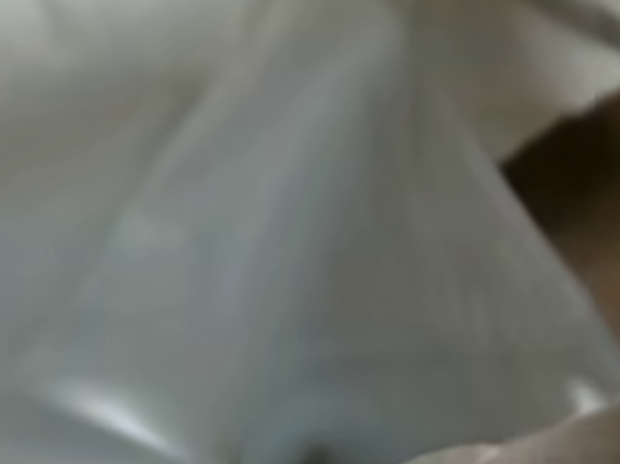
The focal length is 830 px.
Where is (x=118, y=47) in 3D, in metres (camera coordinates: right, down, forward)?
(-0.063, -0.061, 0.270)

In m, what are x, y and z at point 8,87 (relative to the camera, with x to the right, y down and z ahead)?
(-0.105, -0.050, 0.281)

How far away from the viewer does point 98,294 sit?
0.27 m

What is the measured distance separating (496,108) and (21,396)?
17.7 centimetres

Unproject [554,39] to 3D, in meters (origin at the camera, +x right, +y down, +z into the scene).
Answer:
(0.071, -0.056, 0.247)

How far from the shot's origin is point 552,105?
0.828 feet

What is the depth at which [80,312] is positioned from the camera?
0.880 feet

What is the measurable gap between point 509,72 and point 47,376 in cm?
17.4

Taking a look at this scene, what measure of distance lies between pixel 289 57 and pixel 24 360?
0.435ft

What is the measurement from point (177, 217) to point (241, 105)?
40 millimetres

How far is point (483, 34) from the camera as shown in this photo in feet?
0.81

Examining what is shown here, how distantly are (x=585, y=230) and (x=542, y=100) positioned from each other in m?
0.04

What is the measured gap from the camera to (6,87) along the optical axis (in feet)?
0.92

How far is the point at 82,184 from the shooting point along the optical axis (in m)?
0.27

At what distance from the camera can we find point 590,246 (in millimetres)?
261

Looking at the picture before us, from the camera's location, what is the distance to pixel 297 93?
0.25 metres

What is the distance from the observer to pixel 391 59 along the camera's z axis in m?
0.24

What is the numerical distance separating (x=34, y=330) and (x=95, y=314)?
25mm
